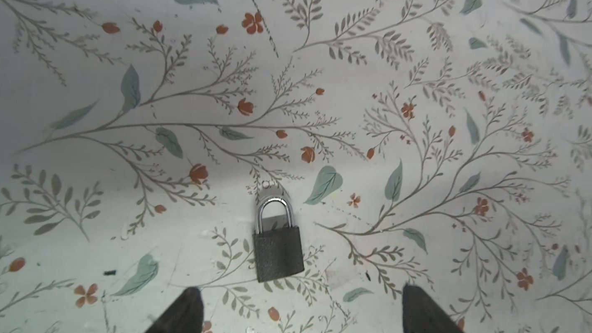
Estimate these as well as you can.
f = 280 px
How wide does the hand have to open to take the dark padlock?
3.1 cm
